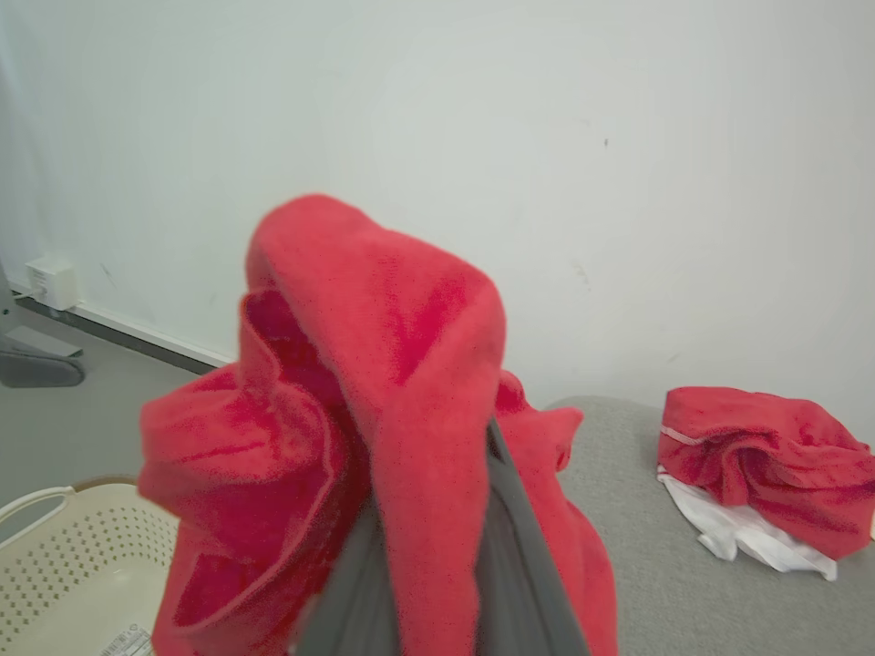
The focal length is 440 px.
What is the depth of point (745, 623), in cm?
28.8
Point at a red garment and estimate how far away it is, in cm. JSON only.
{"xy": [757, 447], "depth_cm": 31.3}
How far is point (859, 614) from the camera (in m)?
0.294
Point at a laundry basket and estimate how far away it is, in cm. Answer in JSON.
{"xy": [56, 593], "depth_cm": 52.6}
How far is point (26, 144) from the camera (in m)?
0.803
